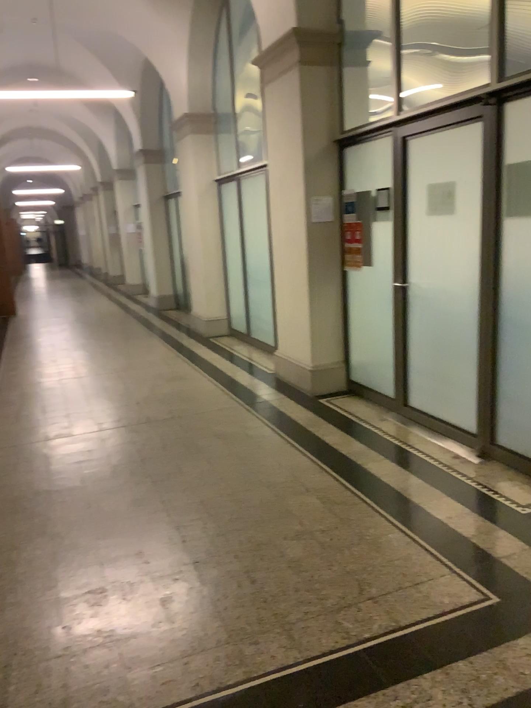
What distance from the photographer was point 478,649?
6.88ft

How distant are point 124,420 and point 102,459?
788mm

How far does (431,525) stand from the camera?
2928mm

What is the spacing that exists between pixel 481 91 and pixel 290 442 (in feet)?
8.21

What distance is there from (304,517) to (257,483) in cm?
50

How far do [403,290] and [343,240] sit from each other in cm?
90

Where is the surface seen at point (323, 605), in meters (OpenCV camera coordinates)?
(0.24, 1.05, 2.38)

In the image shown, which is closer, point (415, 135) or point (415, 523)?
point (415, 523)

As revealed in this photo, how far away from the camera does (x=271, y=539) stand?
2902mm

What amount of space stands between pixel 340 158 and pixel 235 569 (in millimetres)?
3473

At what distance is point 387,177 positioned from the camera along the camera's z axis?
4.22 metres

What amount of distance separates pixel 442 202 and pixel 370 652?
8.87 ft

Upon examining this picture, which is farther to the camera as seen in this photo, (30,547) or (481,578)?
(30,547)

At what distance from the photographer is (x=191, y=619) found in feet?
7.67

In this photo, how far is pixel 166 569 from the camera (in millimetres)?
2682

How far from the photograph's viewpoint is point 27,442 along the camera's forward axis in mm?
4398

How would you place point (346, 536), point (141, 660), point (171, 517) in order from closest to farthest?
point (141, 660)
point (346, 536)
point (171, 517)

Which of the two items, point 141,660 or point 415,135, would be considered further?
point 415,135

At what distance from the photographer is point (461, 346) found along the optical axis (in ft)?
12.2

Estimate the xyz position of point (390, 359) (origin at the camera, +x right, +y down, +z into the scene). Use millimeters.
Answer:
(957, 102, 4492)

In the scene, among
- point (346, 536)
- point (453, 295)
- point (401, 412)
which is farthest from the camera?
point (401, 412)

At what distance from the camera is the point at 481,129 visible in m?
3.31

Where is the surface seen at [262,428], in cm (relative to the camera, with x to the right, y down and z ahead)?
(-1, 63, 447)
